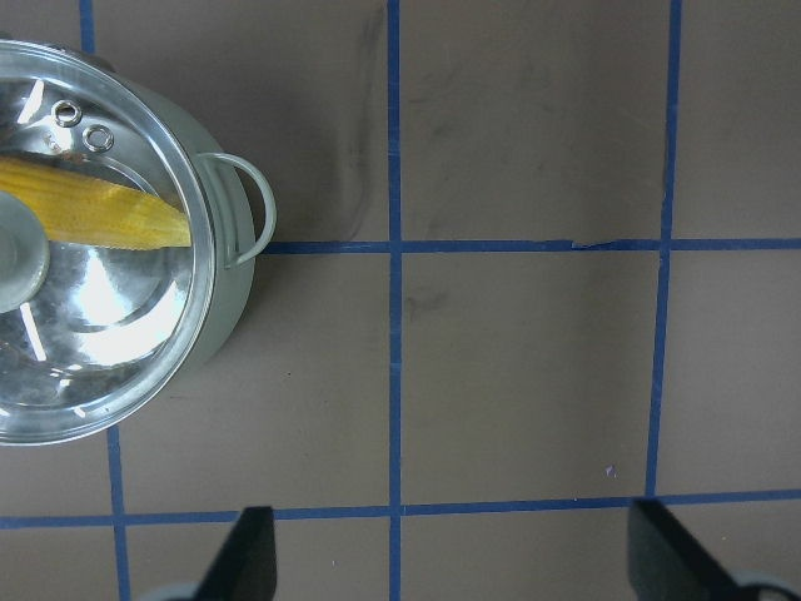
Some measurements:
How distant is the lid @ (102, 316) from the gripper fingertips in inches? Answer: ~13.9 inches
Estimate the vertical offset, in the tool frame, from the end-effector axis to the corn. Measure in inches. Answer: Up 3.8 inches
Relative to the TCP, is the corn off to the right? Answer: No
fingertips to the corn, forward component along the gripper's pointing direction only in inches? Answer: ~9.2 inches
